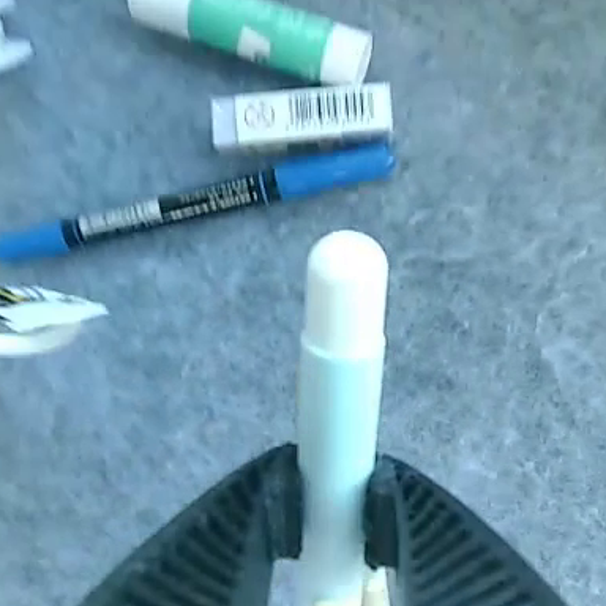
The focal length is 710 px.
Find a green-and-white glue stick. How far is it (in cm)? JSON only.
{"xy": [188, 5], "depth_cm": 23.4}
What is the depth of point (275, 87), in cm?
25.1
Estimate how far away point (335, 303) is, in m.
0.10
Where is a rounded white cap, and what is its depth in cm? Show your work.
Pixel: (349, 269)
Edges: (342, 356), (349, 231)
Size in pixels = sqrt((349 - 342)^2 + (356 - 231)^2) = 125 px
Real size ≈ 1.8 cm
Distance = focal length * real size / size in pixels = 710 * 1.8 / 125 = 10.2 cm
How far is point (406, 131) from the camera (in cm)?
25.0
